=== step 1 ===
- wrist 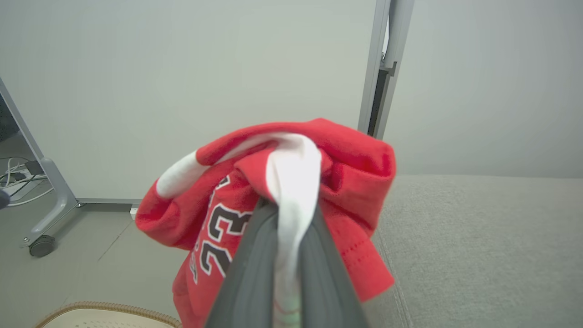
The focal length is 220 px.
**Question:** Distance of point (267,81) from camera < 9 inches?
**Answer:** No

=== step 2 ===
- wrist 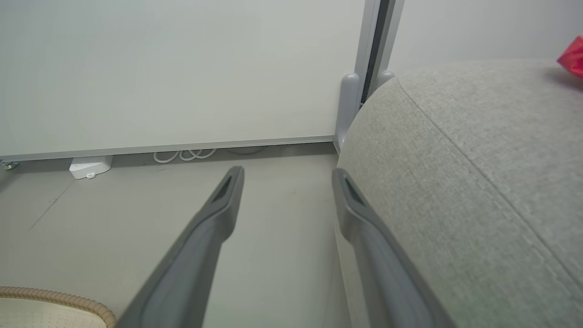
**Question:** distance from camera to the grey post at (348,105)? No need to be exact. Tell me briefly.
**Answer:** The grey post at (348,105) sits about 21 inches away.

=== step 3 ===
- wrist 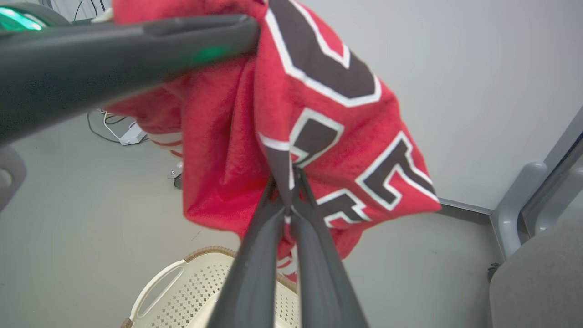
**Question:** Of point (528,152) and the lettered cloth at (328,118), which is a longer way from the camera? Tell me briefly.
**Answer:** Point (528,152) is further away.

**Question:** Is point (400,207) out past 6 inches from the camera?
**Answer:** No

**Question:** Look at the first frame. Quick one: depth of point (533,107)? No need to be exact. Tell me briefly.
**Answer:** It's 22 inches away.

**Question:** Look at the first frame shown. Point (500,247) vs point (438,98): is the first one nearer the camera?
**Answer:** Yes

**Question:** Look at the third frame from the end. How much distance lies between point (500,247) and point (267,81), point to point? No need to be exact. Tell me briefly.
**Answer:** Around 20 inches.

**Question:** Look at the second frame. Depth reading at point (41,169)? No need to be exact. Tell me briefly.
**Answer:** The depth is 24 inches.

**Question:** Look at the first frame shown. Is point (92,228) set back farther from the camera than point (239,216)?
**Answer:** Yes

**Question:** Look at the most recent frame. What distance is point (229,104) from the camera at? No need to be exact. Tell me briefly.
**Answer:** Somewhere near 3 inches.

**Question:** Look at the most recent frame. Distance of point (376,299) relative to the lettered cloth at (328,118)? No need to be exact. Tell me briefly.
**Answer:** 21 inches

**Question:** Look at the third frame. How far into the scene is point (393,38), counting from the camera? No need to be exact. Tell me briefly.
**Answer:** Estimated at 17 inches.

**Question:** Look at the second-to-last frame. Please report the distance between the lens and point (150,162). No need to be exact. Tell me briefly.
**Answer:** Maybe 25 inches.

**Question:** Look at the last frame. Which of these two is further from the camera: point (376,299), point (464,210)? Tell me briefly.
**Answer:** Point (464,210) is the farther one.

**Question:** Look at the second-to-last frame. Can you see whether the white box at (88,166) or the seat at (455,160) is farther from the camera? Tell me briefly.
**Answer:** The white box is farther.

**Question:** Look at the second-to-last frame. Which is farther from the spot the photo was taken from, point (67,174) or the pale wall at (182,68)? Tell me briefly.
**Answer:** Point (67,174) is more distant.

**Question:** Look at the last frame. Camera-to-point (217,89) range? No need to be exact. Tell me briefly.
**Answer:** It's roughly 3 inches from the lens.

